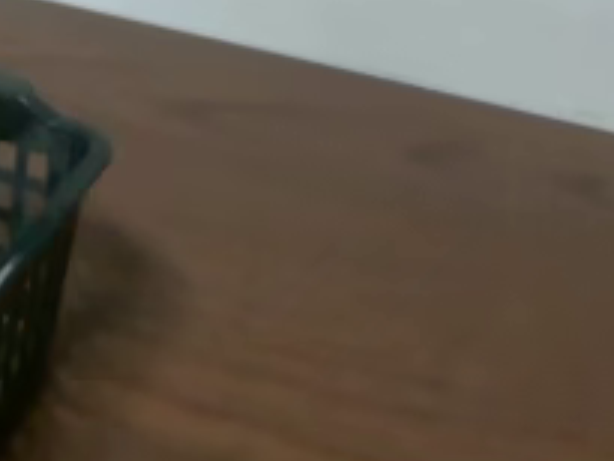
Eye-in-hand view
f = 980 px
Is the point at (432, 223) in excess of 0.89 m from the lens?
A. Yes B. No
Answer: B
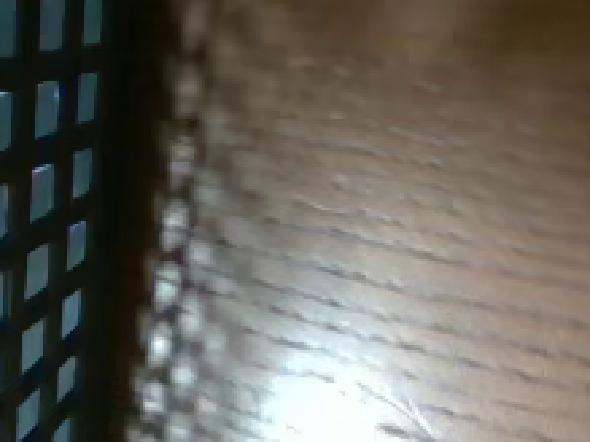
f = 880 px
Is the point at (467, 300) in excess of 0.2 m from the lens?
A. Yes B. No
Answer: B
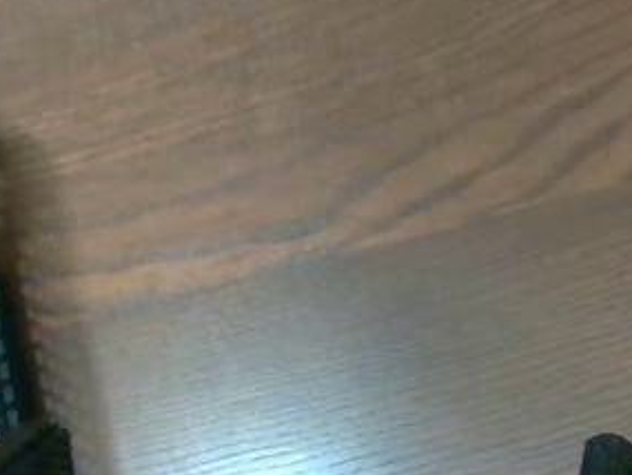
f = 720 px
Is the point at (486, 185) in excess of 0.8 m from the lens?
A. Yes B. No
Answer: B
